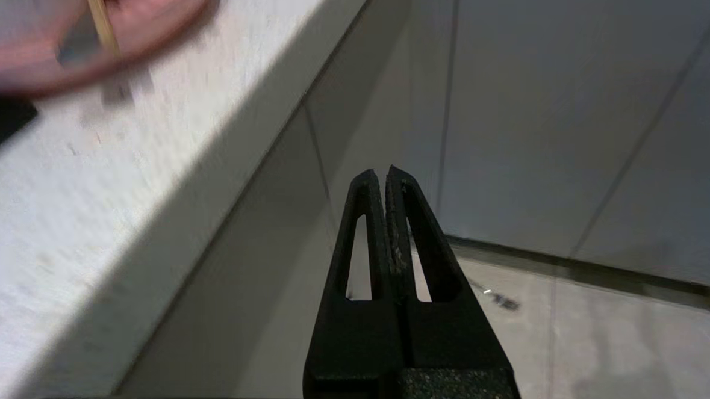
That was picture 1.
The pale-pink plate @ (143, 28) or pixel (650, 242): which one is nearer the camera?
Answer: The pale-pink plate @ (143, 28).
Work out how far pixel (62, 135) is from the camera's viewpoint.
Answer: Around 18.3 centimetres.
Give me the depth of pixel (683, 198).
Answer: Around 71.6 centimetres.
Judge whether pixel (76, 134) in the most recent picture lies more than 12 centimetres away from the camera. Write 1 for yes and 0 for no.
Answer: 1
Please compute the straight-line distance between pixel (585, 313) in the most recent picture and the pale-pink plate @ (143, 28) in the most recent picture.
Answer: Around 108.0 centimetres.
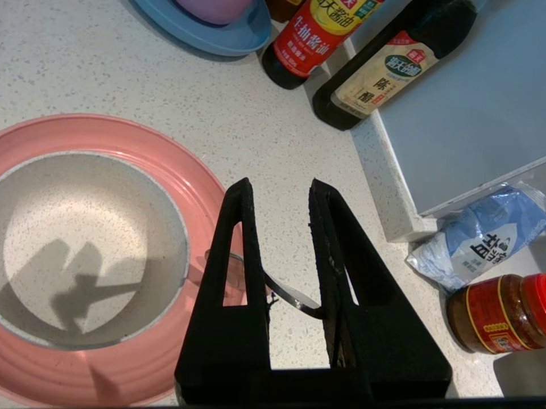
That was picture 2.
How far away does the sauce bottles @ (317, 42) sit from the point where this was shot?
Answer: Around 42.1 centimetres.
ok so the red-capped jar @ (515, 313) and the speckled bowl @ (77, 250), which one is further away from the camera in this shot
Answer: The red-capped jar.
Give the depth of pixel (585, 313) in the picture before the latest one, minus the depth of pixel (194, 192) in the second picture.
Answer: 65.6 centimetres.
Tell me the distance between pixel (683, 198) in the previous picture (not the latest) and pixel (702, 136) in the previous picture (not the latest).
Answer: Around 14.9 centimetres.
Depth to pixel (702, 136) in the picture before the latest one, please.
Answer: Around 61.7 centimetres.
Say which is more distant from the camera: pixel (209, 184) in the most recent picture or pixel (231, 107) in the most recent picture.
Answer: Pixel (231, 107) in the most recent picture.
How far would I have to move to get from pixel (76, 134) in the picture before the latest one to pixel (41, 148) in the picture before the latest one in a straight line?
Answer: Around 1.6 centimetres.
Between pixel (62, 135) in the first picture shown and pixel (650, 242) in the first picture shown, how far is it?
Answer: Around 99.7 centimetres.
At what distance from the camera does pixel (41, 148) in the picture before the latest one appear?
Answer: Around 17.8 centimetres.
